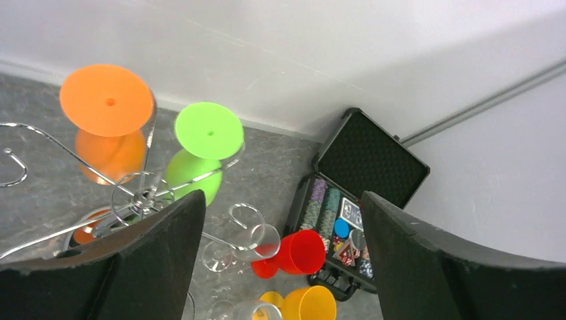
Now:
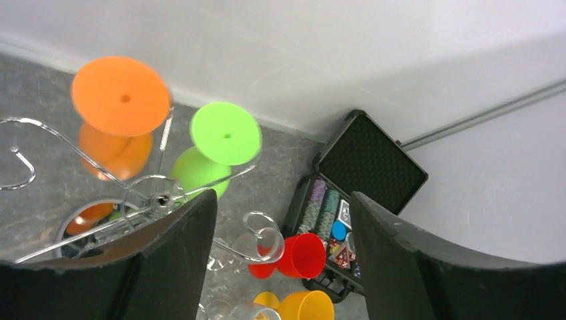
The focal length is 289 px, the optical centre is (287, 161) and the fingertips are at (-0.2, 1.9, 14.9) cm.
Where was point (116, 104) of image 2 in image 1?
[102, 107]
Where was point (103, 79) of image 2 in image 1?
[89, 85]
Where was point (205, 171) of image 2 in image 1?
[194, 170]
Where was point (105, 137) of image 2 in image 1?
[98, 141]
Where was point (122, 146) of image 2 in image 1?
[114, 149]
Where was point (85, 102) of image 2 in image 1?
[73, 107]
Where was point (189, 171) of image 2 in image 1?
[180, 171]
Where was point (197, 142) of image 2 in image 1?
[181, 139]
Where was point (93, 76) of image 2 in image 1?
[79, 83]
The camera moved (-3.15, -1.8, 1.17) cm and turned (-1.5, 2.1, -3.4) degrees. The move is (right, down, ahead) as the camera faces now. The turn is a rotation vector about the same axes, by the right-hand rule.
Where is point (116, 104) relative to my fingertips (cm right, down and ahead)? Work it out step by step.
Match in image 1: (102, 107)
Lens distortion: small
Corrected for the turn = (102, 107) rotated by (1.5, -2.1, 3.4) degrees = (89, 86)
Disparity in x = 89 − 116 = -27 px
Pixels from centre = 89 − 287 = -198 px
Depth = (focal length × move right − pixels from centre × move ahead) / disparity = (289 × (-3.15) − (-198) × 1.17) / (-27) = (-910.35 − (-231.66)) / (-27) = -678.69 / (-27) = 25.1 cm
Right of the camera ≈ -15.0 cm
Down from the camera ≈ -5.0 cm
Offset = (right, down, depth) − fingertips = (-15.0, -5.0, 25.1) − (-0.2, 1.9, 14.9) = (-14.8, -6.9, 10.2) cm
Between the fingers? no
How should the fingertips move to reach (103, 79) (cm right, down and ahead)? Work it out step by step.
Match in image 1: (89, 85)
Lens distortion: small
Corrected for the turn = (89, 85) rotated by (1.5, -2.1, 3.4) degrees = (77, 62)
Disparity in x = 77 − 103 = -26 px
Pixels from centre = 77 − 287 = -210 px
Depth = (focal length × move right − pixels from centre × move ahead) / disparity = (289 × (-3.15) − (-210) × 1.17) / (-26) = (-910.35 − (-245.7)) / (-26) = -664.65 / (-26) = 25.6 cm
Right of the camera ≈ -16.5 cm
Down from the camera ≈ -7.3 cm
Offset = (right, down, depth) − fingertips = (-16.5, -7.3, 25.6) − (-0.2, 1.9, 14.9) = (-16.3, -9.2, 10.7) cm
Between the fingers? no
